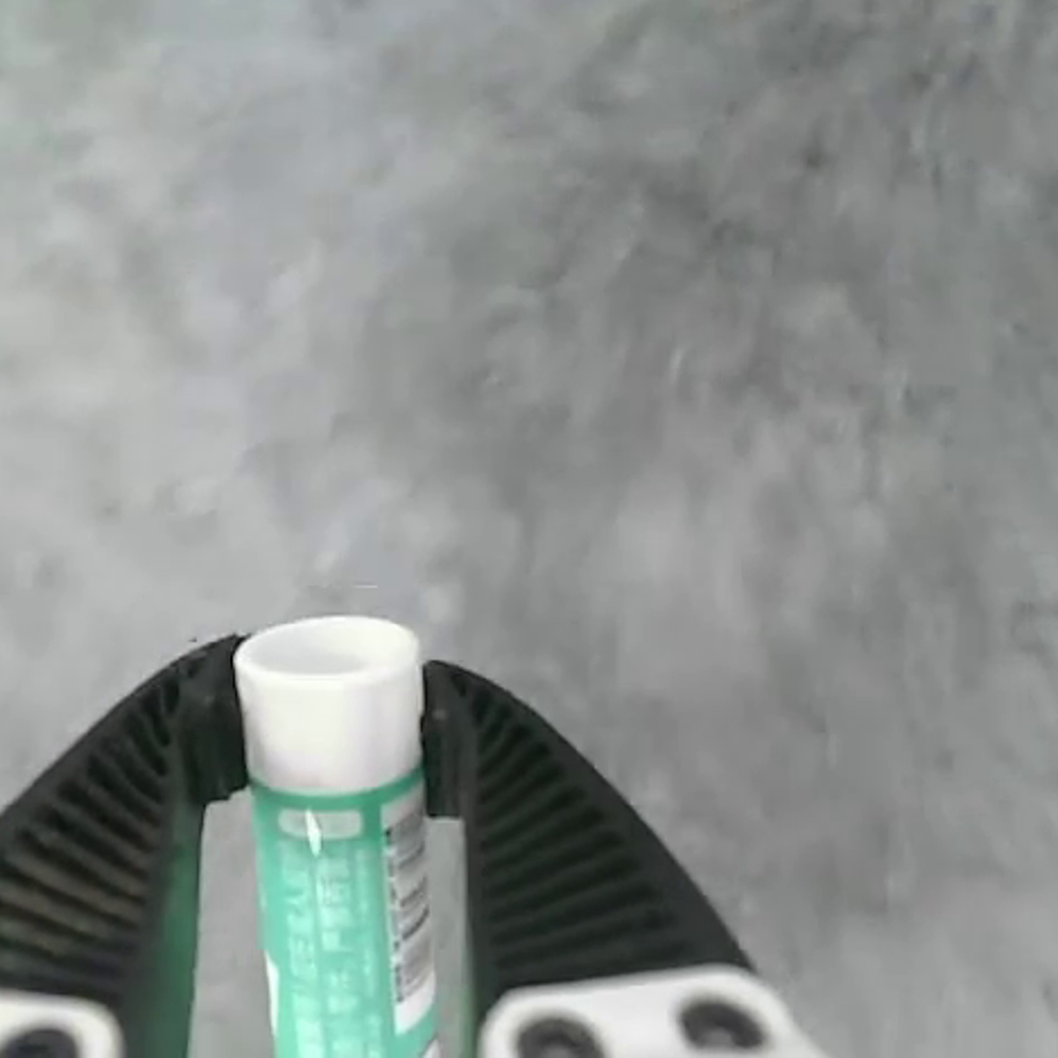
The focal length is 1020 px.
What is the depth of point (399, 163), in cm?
14.0
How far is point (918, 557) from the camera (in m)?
0.16
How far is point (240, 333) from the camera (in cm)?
14.8
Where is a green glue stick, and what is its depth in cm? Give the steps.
Position in the image: (328, 1000)
Opposite edges: (256, 844), (423, 835)
Size in the image = sqrt((423 - 256)**2 + (844 - 835)**2) = 167 px
Actual size ~ 2.0 cm
Distance = focal length * actual size / size in the image = 1020 * 2.0 / 167 = 12.2 cm
